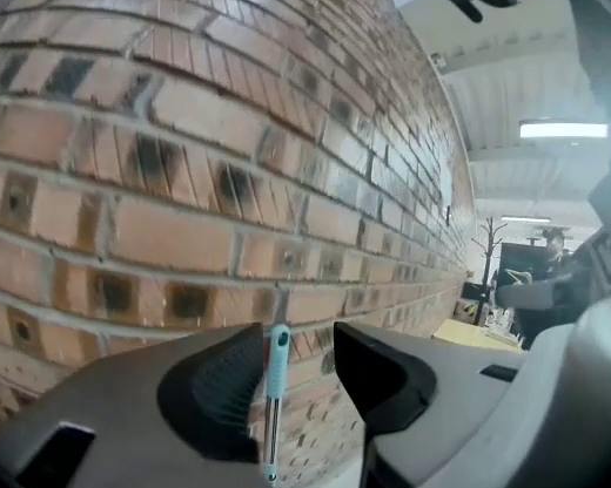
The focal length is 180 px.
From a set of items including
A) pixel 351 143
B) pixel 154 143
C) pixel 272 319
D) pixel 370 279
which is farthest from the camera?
pixel 370 279

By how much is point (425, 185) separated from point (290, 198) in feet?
1.733

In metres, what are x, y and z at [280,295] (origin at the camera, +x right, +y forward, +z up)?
(-0.030, 0.211, -0.062)

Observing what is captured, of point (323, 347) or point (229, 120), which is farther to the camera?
point (323, 347)

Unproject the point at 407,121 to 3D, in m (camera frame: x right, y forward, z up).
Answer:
(0.288, 0.394, 0.341)

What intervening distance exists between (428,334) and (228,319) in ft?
3.656

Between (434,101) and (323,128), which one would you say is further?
(434,101)

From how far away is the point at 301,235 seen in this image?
0.717 ft

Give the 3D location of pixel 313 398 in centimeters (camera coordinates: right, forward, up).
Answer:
(1.6, 28.2, -29.6)

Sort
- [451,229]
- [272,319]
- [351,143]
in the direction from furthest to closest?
[451,229] > [351,143] > [272,319]

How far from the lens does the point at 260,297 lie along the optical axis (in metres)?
0.195

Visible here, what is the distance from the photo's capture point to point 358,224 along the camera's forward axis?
0.289 m

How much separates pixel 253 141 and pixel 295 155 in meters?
0.054

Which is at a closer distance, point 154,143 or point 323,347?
point 154,143

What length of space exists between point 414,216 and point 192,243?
51.0 cm

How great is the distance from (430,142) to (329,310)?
71.2 cm

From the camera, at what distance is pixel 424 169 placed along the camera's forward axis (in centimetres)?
49.1

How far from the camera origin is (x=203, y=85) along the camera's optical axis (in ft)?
0.401

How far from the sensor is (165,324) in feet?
0.444

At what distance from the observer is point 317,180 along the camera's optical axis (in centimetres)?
22.4

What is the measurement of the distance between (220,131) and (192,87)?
5.7cm

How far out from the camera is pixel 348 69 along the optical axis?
9.33 inches

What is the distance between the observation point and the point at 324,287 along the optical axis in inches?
10.08
